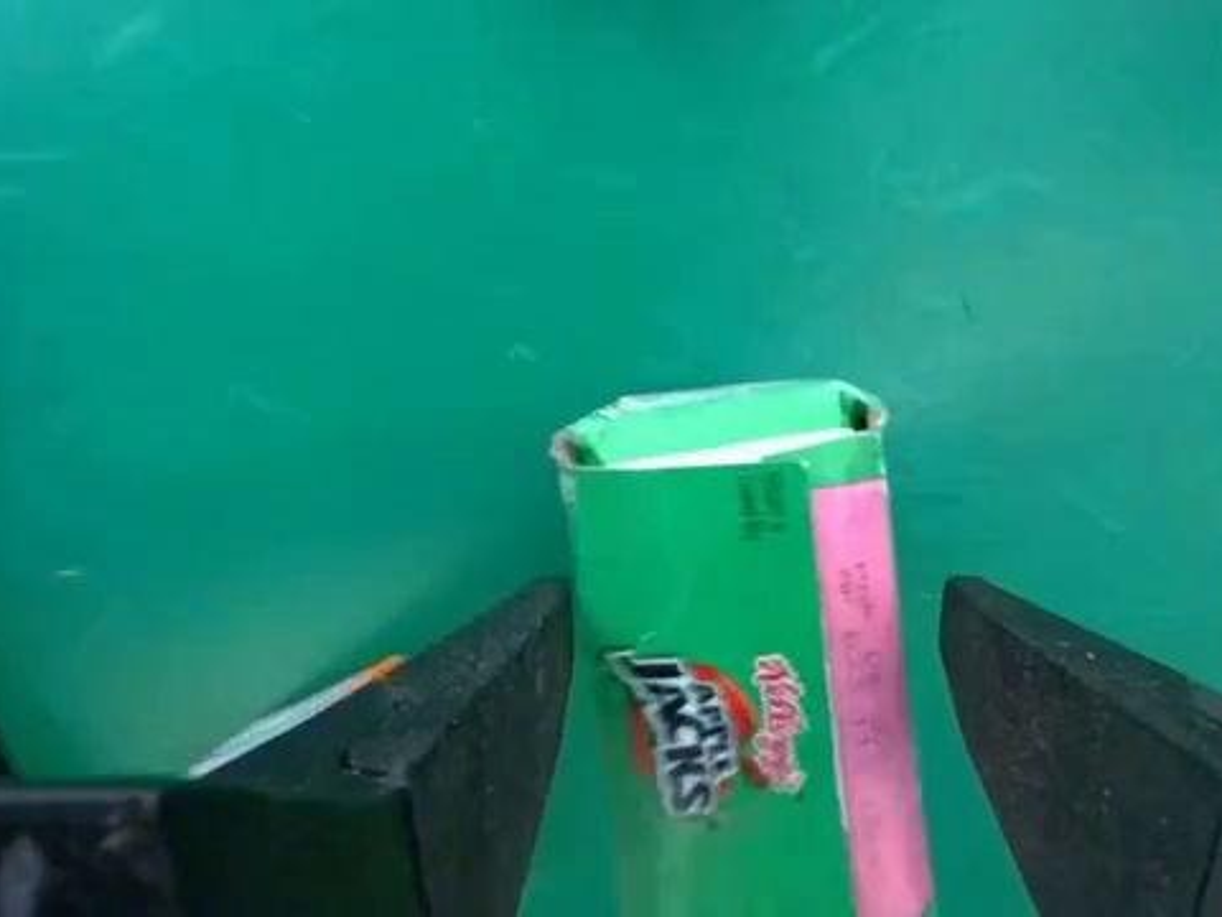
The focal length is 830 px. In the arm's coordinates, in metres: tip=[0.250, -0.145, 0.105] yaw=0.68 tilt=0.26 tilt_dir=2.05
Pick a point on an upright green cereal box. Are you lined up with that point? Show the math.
Upright green cereal box: at (729, 625)
Spot straight below the gripper: (760, 610)
Gap right in the picture: about -0.005 m
Gap up in the picture: about 0.000 m
Picture right, in the arm's axes = (cos(yaw), sin(yaw)) = (cos(0.68), sin(0.68)) = (0.778, 0.629)
Picture up, in the arm's axes = (-sin(yaw), cos(yaw)) = (-0.629, 0.778)
Move = gap right * picture right + gap up * picture up = -0.005 * (0.778, 0.629) + 0.000 * (-0.629, 0.778) = (-0.004, -0.003) m
New position = tip + move = (0.250, -0.145) + (-0.004, -0.003) = (0.246, -0.148) m
Length of the move = sqrt((-0.004)^2 + (-0.003)^2) = 0.005 m
Lined up (within 0.02 m)? 0.005 < 0.02, so yes
